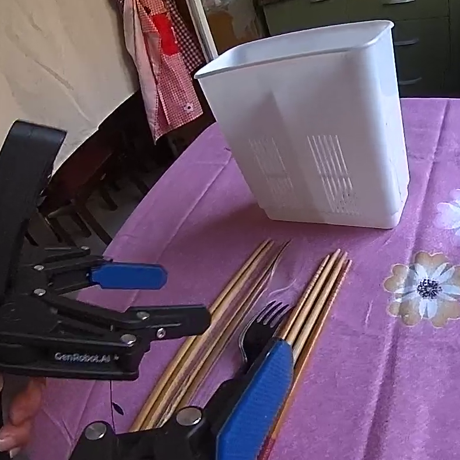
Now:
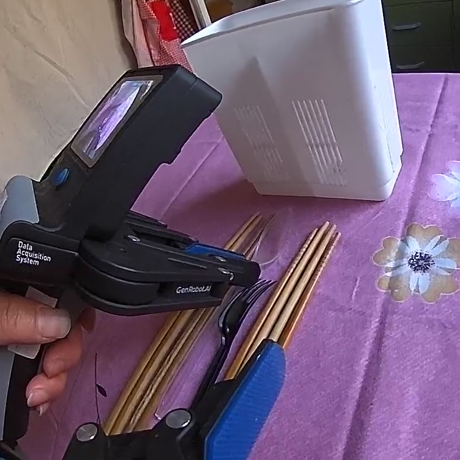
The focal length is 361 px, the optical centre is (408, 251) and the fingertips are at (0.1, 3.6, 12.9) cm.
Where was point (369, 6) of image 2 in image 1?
[382, 46]
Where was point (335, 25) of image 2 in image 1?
[351, 66]
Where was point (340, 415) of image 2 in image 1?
[357, 432]
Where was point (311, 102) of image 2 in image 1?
[325, 137]
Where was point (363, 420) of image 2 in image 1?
[379, 436]
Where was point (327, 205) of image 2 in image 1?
[338, 232]
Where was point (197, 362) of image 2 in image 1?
[217, 381]
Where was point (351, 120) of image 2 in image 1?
[364, 155]
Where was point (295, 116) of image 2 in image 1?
[310, 149]
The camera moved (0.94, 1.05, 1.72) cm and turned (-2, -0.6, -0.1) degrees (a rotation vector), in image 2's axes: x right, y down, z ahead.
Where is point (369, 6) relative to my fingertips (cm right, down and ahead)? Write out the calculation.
In image 1: (382, 46)
Lens distortion: too large to triangulate
Depth by eye ~ 17.6 cm
Right of the camera ~ -2.3 cm
Down from the camera ~ -14.5 cm
From the fingertips = (right, down, depth) - fingertips = (-2.3, -14.5, 17.6) - (0.1, 3.6, 12.9) = (-2.4, -18.1, 4.7) cm
Is that point where the fingertips would close? no
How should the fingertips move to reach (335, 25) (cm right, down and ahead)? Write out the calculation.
In image 1: (351, 66)
Lens distortion: too large to triangulate
Depth by eye ~ 16.7 cm
Right of the camera ~ -4.0 cm
Down from the camera ~ -12.4 cm
From the fingertips = (right, down, depth) - fingertips = (-4.0, -12.4, 16.7) - (0.1, 3.6, 12.9) = (-4.1, -16.0, 3.8) cm
Is that point where the fingertips would close? no
